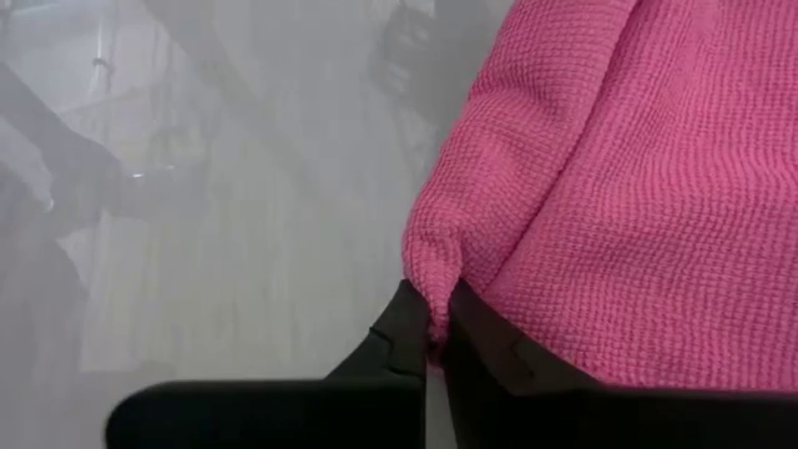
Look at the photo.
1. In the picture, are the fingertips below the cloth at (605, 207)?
yes
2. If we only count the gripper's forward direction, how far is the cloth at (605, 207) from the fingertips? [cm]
0.6
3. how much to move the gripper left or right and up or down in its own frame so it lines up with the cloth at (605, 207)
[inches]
right: 1.7; up: 0.9
